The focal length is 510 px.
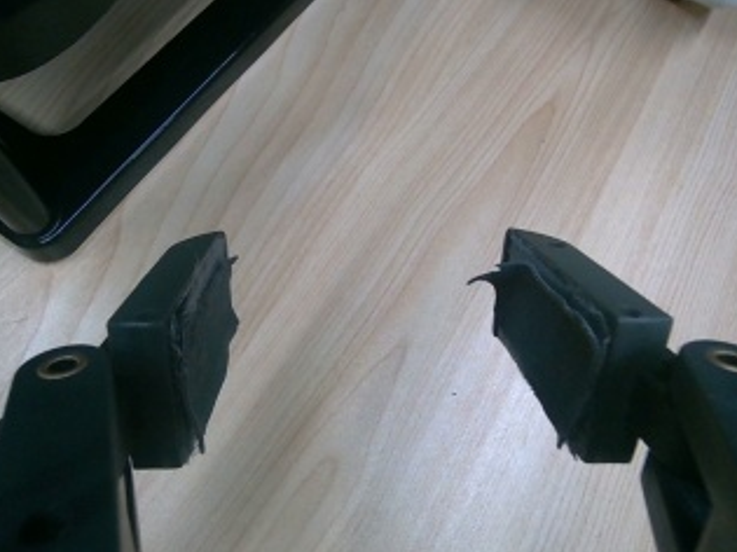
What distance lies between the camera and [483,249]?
21.3 cm

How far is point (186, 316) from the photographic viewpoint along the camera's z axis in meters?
0.076

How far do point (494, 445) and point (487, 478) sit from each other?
0.038 feet

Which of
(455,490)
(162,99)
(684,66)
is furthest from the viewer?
(684,66)

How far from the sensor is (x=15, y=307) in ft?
0.567

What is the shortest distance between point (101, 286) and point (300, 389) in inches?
3.28

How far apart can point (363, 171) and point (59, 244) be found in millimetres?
122

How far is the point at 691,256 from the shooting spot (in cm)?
22.9

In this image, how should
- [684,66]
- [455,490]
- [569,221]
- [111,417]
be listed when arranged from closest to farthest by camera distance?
1. [111,417]
2. [455,490]
3. [569,221]
4. [684,66]

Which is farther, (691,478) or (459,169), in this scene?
(459,169)

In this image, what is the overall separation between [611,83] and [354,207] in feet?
0.490

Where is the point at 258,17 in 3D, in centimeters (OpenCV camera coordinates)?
(-5.1, -11.9, 22.8)

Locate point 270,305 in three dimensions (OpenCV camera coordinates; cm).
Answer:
(-3.7, 1.1, 18.9)

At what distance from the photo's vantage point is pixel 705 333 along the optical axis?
216 millimetres

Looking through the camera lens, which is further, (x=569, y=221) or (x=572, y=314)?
(x=569, y=221)

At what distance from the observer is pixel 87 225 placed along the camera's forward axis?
184 mm

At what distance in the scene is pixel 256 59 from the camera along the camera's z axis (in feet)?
0.751

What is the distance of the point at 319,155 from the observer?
0.709 ft

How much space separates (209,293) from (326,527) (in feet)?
0.366

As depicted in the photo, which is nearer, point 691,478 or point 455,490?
point 691,478

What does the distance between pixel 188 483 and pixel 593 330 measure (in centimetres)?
13.9

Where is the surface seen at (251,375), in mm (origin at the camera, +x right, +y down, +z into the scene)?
(-42, 36, 179)

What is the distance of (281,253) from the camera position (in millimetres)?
197
